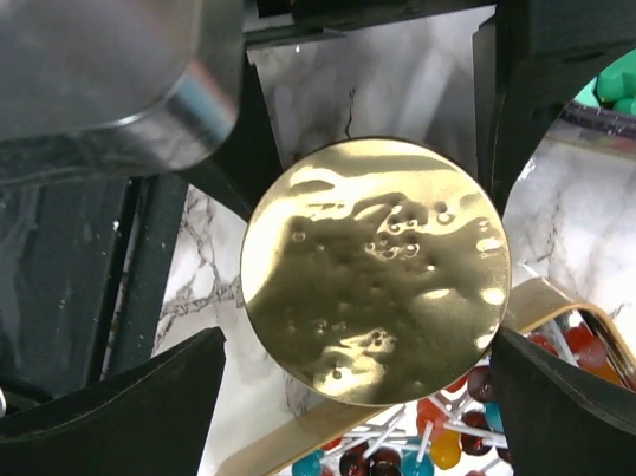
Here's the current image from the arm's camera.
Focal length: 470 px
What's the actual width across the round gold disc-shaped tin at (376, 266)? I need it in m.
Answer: 0.080 m
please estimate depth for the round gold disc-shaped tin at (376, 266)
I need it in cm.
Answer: 13.6 cm
